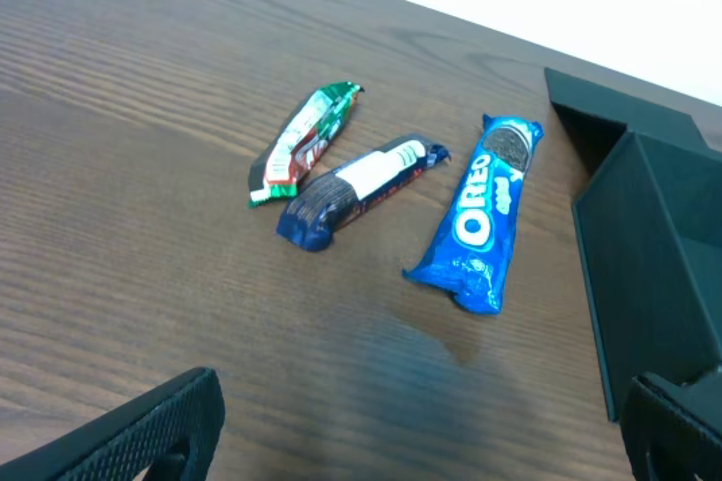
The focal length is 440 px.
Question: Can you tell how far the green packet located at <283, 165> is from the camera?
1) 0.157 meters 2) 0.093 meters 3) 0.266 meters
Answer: 3

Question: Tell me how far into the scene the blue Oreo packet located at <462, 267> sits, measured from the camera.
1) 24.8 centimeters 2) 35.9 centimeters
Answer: 1

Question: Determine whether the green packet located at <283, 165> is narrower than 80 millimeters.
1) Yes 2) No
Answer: 1

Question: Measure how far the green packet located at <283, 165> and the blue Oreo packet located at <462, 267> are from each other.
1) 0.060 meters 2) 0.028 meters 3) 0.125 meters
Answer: 3

